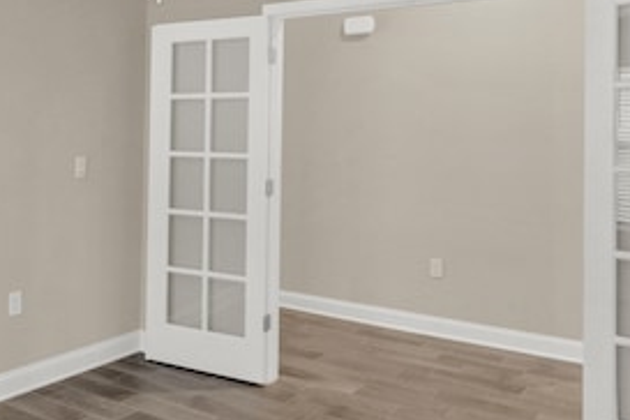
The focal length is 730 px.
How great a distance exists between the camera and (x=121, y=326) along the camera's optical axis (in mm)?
4599

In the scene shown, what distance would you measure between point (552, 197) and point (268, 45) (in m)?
2.15

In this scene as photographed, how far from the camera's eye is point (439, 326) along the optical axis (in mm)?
5438

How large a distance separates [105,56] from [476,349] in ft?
10.2

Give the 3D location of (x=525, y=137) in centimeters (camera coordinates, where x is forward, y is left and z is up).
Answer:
(508, -135, 50)

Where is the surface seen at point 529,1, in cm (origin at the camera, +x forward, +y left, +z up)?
(503, -141, 141)

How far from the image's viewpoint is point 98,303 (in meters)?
4.40

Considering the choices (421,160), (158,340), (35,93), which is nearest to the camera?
(35,93)

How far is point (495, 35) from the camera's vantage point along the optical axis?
514 centimetres

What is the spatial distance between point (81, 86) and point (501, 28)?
112 inches

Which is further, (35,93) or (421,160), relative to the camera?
(421,160)

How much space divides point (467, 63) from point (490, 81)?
0.21m

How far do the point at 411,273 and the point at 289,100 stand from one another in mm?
1681

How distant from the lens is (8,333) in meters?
3.80

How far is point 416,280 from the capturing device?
18.1ft

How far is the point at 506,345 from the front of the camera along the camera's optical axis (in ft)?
17.2

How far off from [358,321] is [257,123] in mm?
2159

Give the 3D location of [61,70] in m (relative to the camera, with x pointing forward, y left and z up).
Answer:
(3.97, 1.46, 0.80)

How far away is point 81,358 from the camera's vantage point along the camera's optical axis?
14.1 feet

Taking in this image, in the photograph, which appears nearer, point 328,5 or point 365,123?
point 328,5

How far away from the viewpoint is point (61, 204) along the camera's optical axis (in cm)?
406

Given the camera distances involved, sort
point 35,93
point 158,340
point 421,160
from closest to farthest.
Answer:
point 35,93
point 158,340
point 421,160
